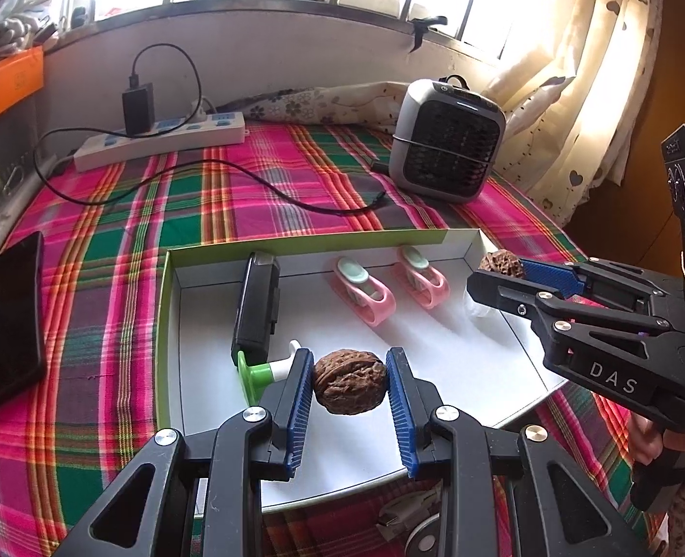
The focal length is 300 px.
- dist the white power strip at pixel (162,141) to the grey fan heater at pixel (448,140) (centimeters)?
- 34.6 centimeters.
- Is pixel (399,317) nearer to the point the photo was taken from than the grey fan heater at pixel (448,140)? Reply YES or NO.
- YES.
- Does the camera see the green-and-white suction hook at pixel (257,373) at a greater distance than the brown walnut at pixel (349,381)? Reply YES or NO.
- YES.
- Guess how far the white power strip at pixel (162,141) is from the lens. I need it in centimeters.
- 30.5 centimeters.
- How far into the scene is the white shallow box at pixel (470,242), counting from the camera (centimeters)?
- 24.3 centimeters.
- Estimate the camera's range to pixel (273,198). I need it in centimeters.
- 27.3 centimeters.
